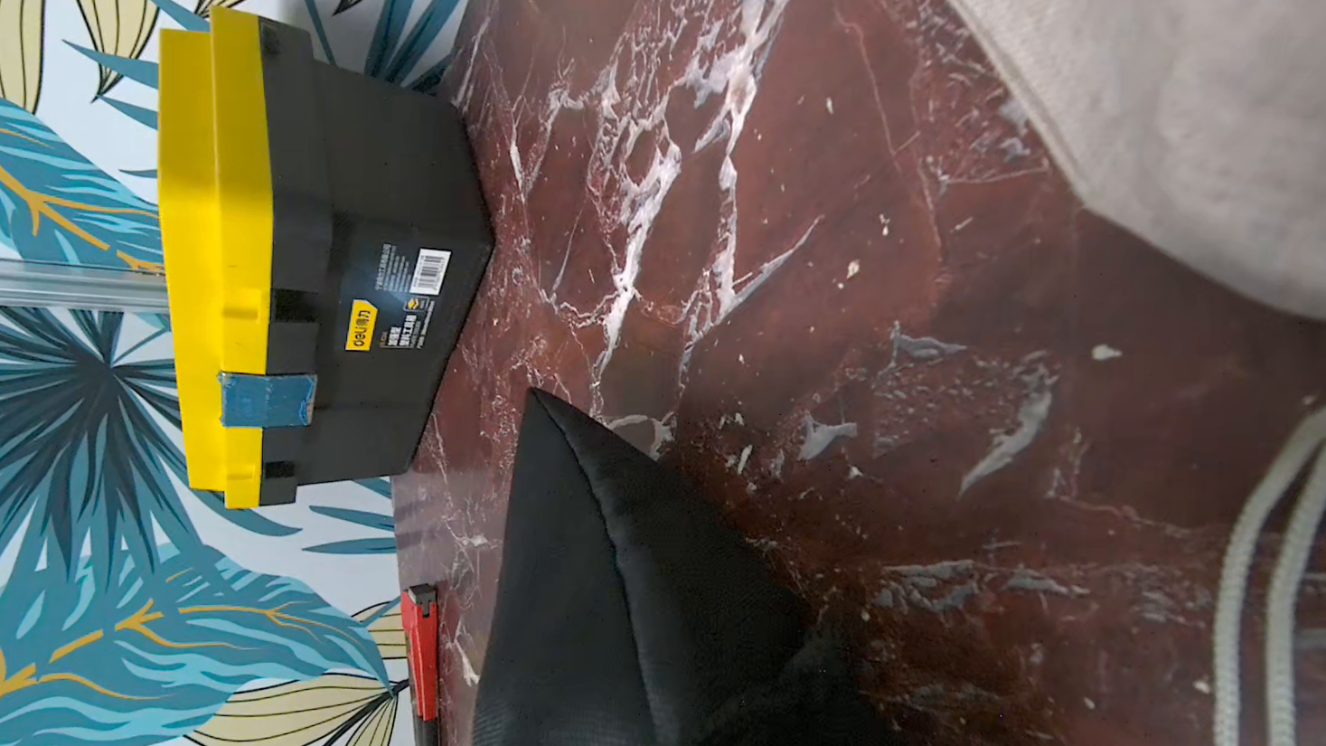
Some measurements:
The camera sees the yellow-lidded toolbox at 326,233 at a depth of 35 cm.
